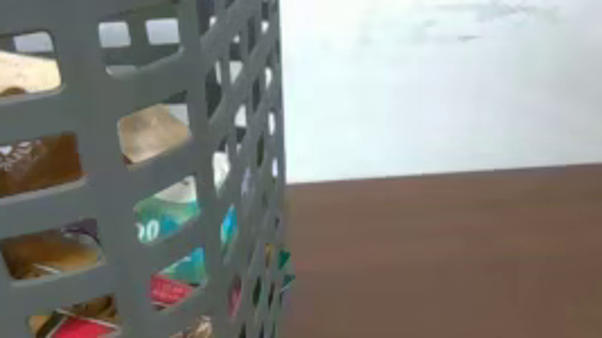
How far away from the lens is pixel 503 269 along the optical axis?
0.473 meters

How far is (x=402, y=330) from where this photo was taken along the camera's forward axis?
424 mm

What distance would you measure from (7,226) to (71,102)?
0.111 feet

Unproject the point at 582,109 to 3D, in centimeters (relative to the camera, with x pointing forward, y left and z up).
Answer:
(59.9, -23.9, 5.2)

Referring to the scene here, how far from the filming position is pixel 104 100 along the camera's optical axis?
17.5 cm

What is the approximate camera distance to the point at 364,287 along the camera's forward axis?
47.4 centimetres

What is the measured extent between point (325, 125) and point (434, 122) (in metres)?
0.091

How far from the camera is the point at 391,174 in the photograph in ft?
2.095

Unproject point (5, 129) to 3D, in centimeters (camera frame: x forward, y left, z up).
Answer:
(17.0, 6.2, 0.8)

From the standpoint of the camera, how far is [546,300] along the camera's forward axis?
16.99 inches

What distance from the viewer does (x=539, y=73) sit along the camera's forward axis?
59.1 centimetres

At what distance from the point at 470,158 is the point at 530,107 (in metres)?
0.068

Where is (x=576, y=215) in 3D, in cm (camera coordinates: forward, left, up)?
(53.3, -20.9, -3.4)

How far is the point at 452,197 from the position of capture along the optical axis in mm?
584

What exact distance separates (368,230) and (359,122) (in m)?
0.112

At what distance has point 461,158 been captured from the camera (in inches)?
24.68
